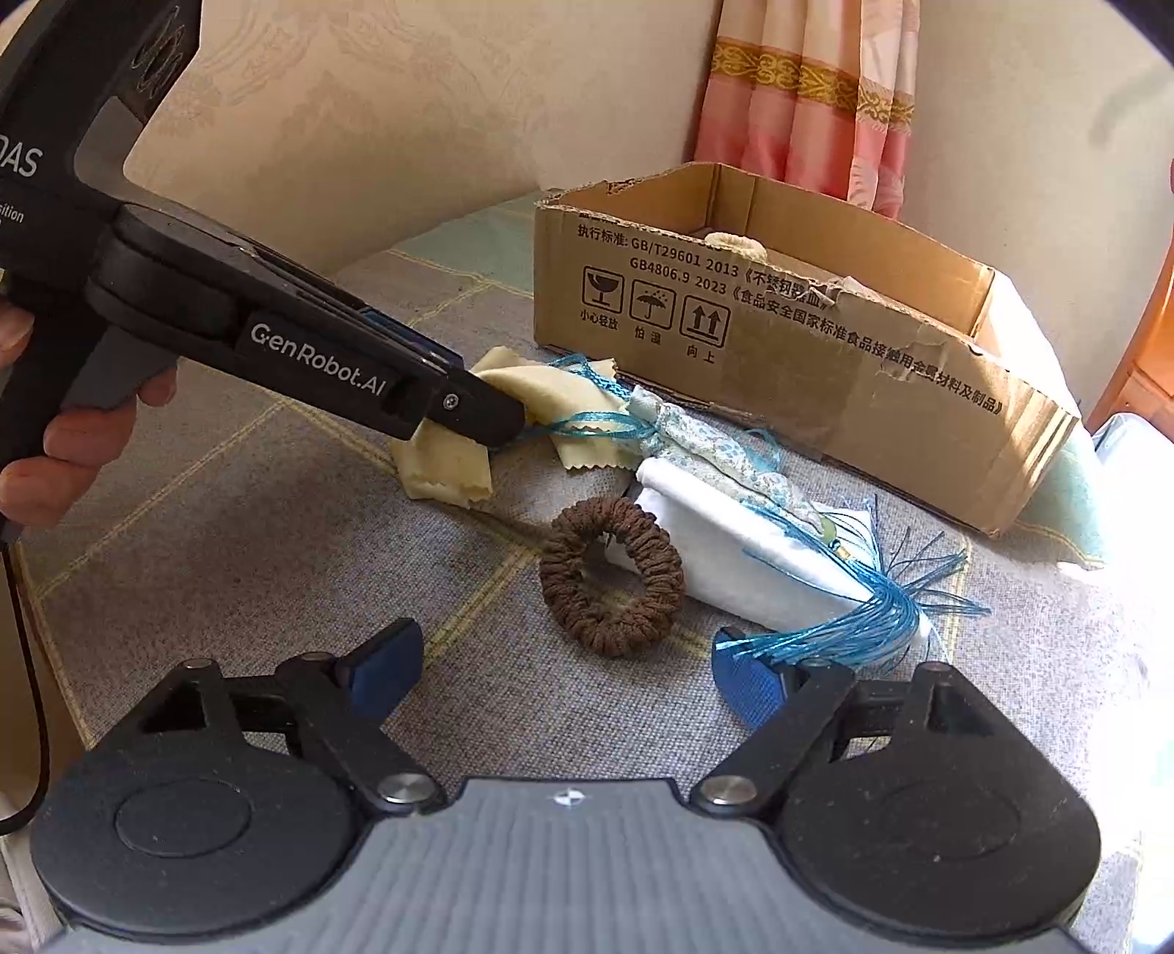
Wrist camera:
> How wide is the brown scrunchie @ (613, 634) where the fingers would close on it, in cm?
3.9 centimeters
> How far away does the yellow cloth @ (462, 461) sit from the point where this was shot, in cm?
About 17.3 centimeters.
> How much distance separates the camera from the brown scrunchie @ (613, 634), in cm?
The brown scrunchie @ (613, 634) sits about 15.4 centimeters away.
